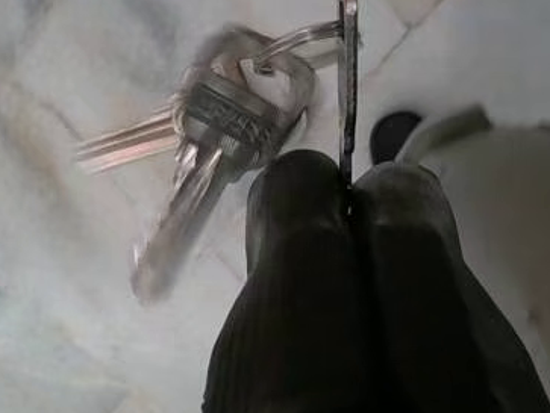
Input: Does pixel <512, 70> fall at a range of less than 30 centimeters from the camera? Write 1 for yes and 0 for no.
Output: 0
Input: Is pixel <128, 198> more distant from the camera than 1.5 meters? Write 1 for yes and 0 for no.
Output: 0
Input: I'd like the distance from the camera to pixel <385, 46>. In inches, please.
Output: 23.1 inches.
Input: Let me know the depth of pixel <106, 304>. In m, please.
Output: 0.716 meters.
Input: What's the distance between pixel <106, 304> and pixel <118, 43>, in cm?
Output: 29.5 centimeters.
